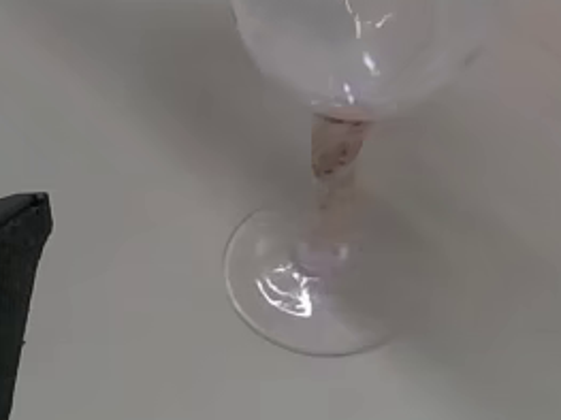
If you stretched a string from pixel (380, 47) straight to pixel (186, 412), how long would it be (centimetres)? A rough figure will do. Measured in 3D, the distance from pixel (380, 47) to pixel (186, 412) is 12 centimetres.
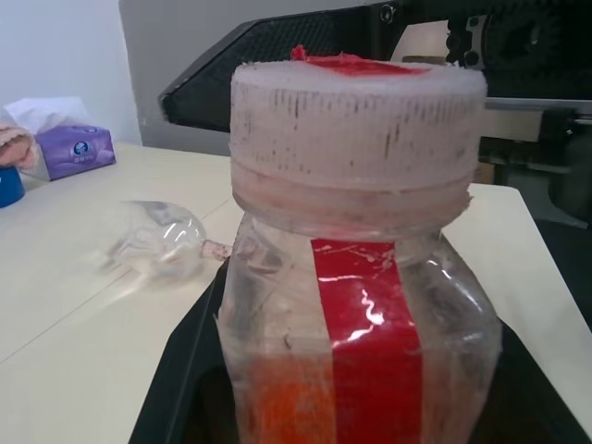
If you stretched a string from the purple tissue pack at (74, 148) straight to pixel (210, 298), how long would it be (centimetres)? A rough figure will do. Measured in 3D, the distance from the purple tissue pack at (74, 148) to pixel (210, 298) is 66 centimetres.
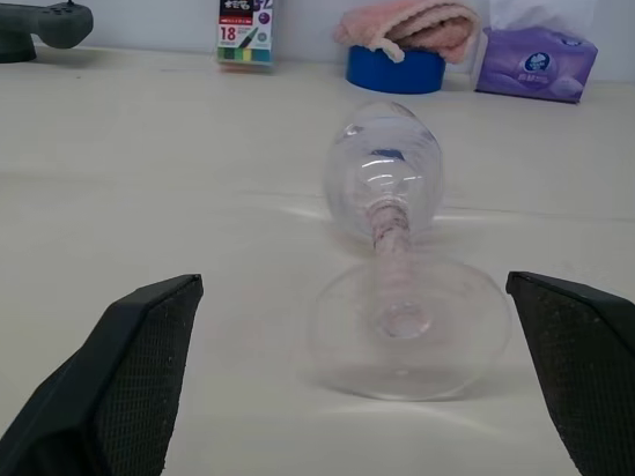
If you stretched a string from pixel (555, 7) straight to pixel (164, 203), how long would it be (centimetres)? A rough figure will do. Measured in 3D, the distance from pixel (555, 7) to pixel (164, 203) is 53 centimetres.
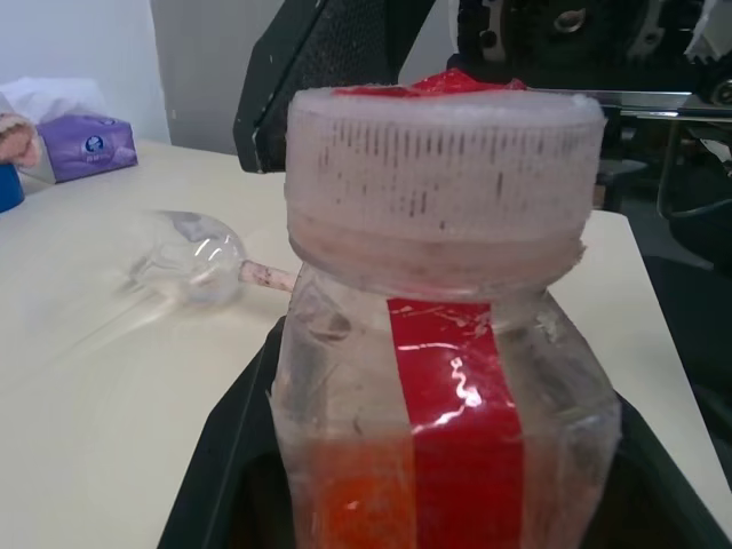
If you stretched a string from pixel (240, 300) straight to pixel (607, 61), how long would it be (centimetres)? A rough figure will do. Measured in 3D, the distance from pixel (240, 300) to pixel (607, 61) is 29 centimetres.
